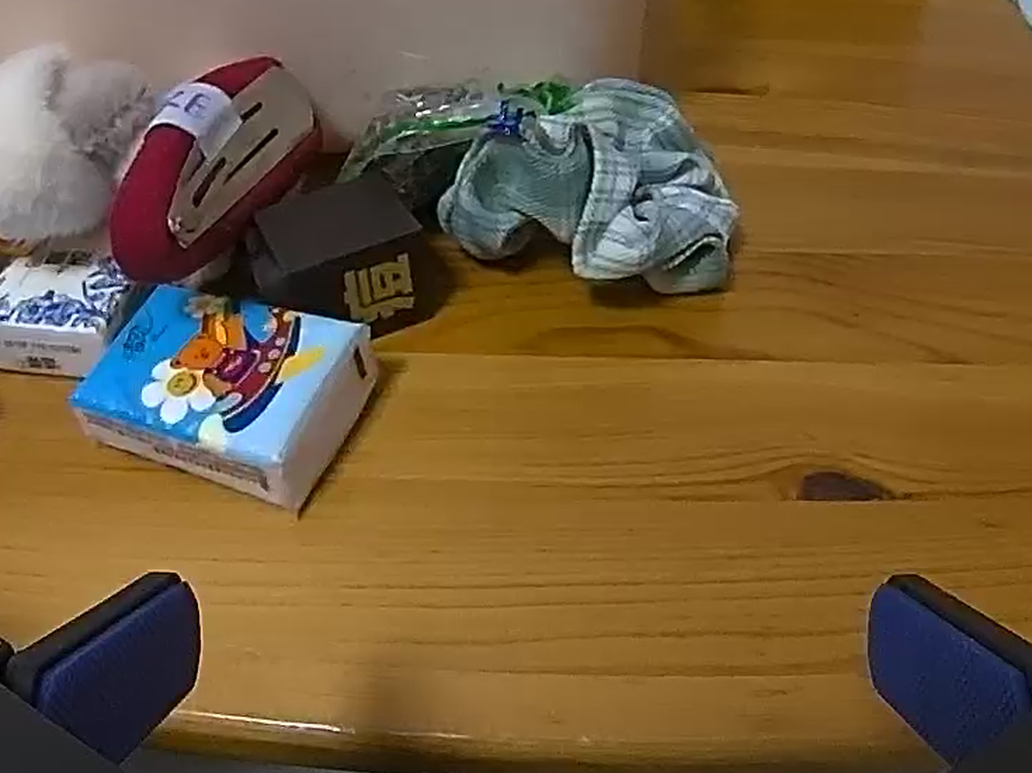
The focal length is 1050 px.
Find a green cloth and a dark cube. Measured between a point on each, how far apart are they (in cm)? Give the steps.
Green cloth: pixel (615, 174), depth: about 28.4 cm
Dark cube: pixel (343, 250), depth: about 27.3 cm
Difference in the image plane: about 7.5 cm
Depth difference = 28.4 - 27.3 = 1.1 cm
Straight-line distance = sqrt(difference in the image plane^2 + depth difference^2) = sqrt(7.5^2 + 1.1^2) = 7.6 cm
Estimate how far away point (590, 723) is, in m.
0.207
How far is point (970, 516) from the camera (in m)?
0.244
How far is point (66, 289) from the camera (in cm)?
27.5
